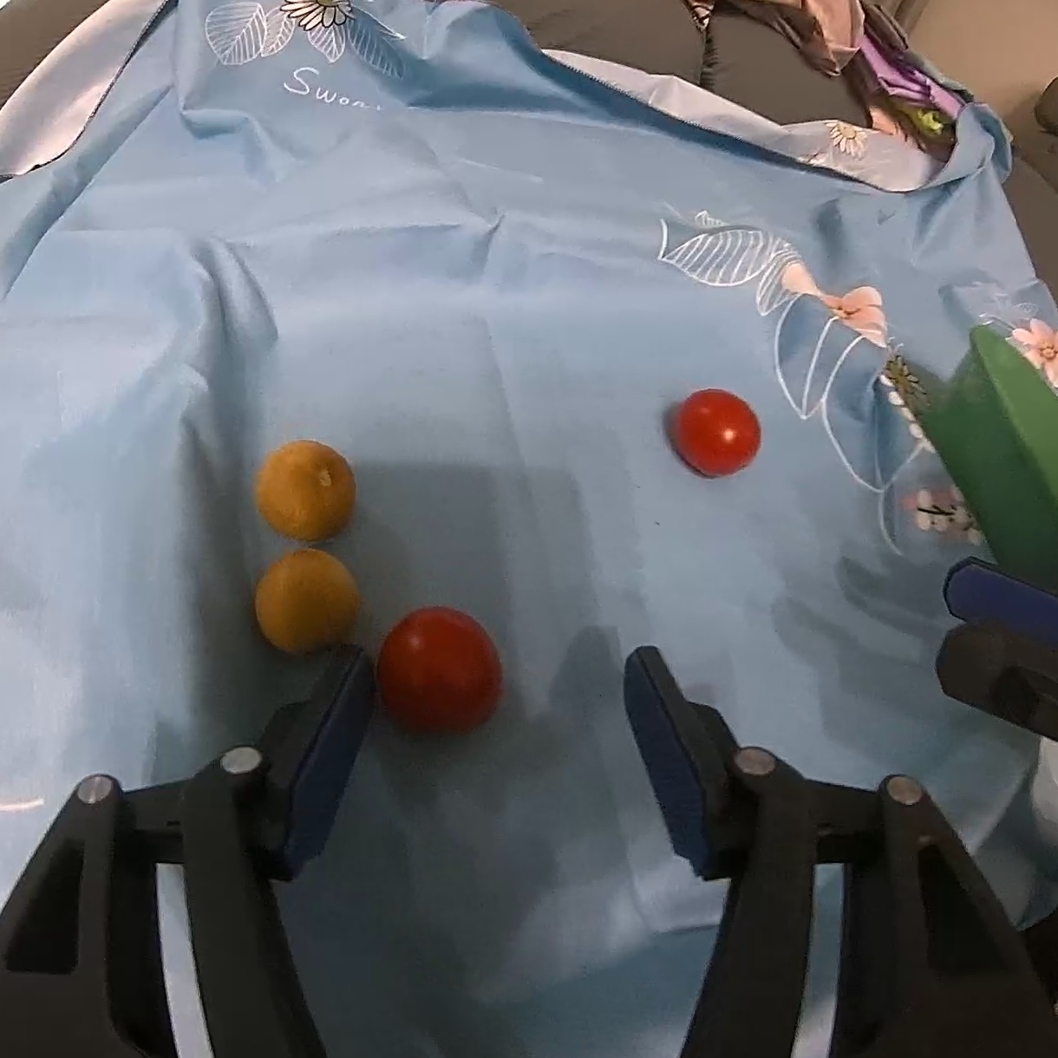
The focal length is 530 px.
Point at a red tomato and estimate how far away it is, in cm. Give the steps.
Position in the image: (436, 666)
Edges: (377, 669), (501, 669)
Size in the image = 501 − 377 = 124 px
True size ≈ 2.8 cm
Distance from the camera = focal length × true size / size in the image = 530 × 2.8 / 124 = 12.0 cm
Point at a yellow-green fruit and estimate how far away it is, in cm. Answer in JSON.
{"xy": [306, 596], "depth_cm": 11.2}
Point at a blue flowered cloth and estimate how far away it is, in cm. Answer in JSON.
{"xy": [340, 212], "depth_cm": 17.5}
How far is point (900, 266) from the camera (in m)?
0.433
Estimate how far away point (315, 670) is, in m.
0.120
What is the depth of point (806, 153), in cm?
40.9
